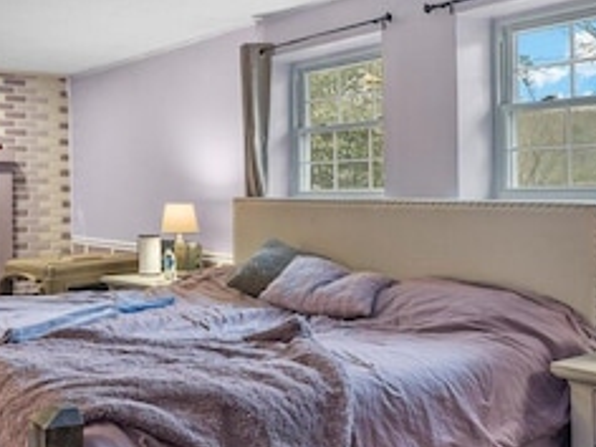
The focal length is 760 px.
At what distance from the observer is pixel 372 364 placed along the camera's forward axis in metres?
2.39

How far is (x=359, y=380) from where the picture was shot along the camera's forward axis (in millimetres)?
2242

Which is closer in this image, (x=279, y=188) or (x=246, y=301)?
(x=246, y=301)

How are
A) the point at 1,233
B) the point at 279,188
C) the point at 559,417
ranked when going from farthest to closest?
the point at 1,233 → the point at 279,188 → the point at 559,417

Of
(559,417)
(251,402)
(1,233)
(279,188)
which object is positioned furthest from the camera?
(1,233)

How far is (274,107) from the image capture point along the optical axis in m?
4.68

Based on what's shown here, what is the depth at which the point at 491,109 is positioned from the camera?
3862 mm

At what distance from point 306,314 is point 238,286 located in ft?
1.89

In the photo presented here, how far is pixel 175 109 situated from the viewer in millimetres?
5423

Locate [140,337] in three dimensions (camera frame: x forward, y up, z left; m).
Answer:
(2.56, -0.39, 0.55)

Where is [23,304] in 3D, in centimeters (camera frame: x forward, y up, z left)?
(320, -36, 122)

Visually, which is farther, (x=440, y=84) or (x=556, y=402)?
(x=440, y=84)

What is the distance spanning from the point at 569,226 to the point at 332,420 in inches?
59.9

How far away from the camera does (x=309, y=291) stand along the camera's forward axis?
11.5ft

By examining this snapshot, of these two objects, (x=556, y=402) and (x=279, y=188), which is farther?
(x=279, y=188)

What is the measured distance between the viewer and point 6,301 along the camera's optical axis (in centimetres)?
320

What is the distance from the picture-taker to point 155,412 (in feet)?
5.67

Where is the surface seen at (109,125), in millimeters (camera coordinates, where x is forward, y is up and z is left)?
(6114, 827, 1583)

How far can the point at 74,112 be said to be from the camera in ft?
21.6

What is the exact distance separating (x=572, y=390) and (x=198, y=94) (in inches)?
129

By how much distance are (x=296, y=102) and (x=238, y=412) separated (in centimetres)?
314

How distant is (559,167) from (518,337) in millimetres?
1101

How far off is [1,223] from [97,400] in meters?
4.86
